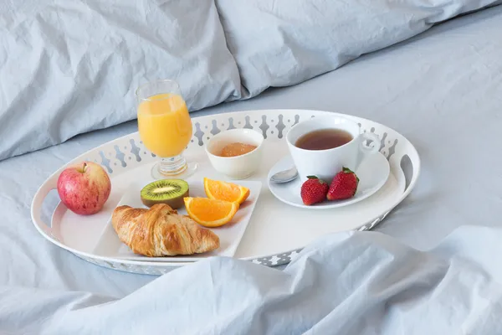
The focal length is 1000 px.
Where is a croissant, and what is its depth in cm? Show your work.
Location: (161, 232)
Edges: (111, 221), (218, 244)
Apparent span = √((218 − 111)² + (244 − 221)²) = 109 px
Real span ≈ 12.8 cm
Depth = focal length × real span ÷ apparent span = 1000 × 12.8 ÷ 109 = 117.4 cm
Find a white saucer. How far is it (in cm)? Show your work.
Location: (365, 188)
Edges: (270, 190), (388, 176)
Apparent span = √((388 − 270)² + (190 − 176)²) = 119 px
Real span ≈ 15.3 cm
Depth = focal length × real span ÷ apparent span = 1000 × 15.3 ÷ 119 = 128.6 cm
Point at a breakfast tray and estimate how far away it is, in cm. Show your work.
Location: (268, 213)
Edges: (31, 210), (419, 170)
Apparent span = √((419 − 31)² + (210 − 170)²) = 390 px
Real span ≈ 49.9 cm
Depth = focal length × real span ÷ apparent span = 1000 × 49.9 ÷ 390 = 127.9 cm
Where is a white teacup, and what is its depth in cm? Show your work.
Location: (333, 155)
Edges: (290, 152), (379, 142)
Apparent span = √((379 − 290)² + (152 − 142)²) = 90 px
Real span ≈ 11.2 cm
Depth = focal length × real span ÷ apparent span = 1000 × 11.2 ÷ 90 = 124.4 cm
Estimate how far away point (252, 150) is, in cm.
134.5
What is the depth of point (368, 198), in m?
1.25
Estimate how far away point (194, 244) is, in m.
1.16
